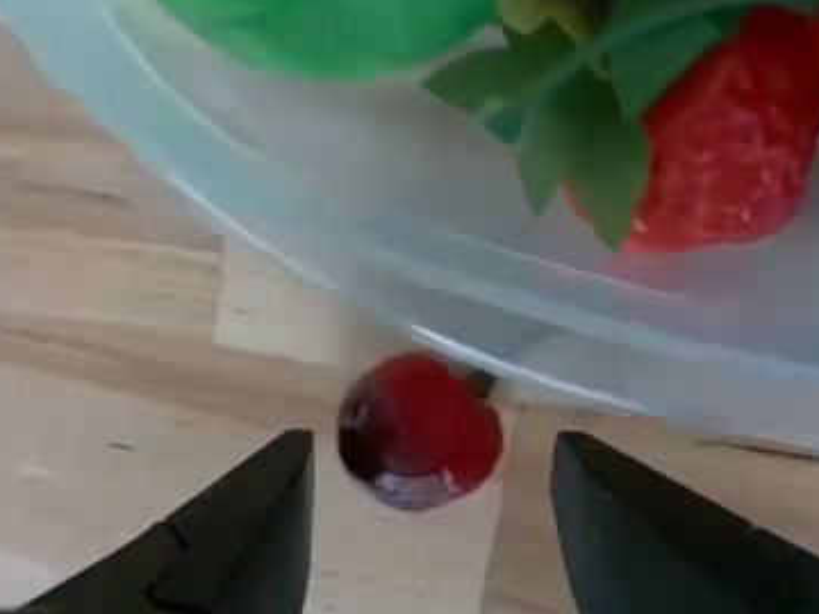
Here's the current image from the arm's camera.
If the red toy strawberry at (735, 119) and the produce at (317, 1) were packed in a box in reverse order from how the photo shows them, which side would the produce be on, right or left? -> right
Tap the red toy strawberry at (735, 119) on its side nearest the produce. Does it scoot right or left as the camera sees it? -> right
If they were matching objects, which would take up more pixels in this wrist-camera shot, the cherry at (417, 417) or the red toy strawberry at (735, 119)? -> the red toy strawberry
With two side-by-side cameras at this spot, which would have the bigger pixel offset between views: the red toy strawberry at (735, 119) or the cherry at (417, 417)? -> the red toy strawberry
